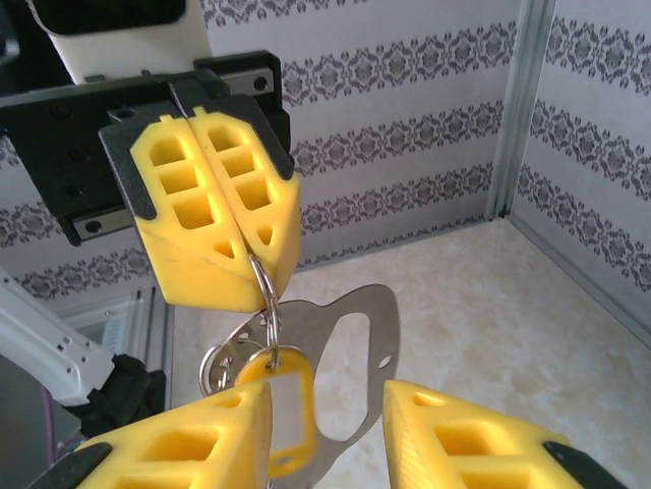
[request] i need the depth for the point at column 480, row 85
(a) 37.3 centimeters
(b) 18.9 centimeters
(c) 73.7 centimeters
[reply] c
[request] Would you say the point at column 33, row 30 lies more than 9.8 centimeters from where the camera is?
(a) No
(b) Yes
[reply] b
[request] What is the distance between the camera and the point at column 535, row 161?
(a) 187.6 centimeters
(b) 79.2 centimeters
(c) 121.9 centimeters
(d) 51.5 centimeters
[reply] b
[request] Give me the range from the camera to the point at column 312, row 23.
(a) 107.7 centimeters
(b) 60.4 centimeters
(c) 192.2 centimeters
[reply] b
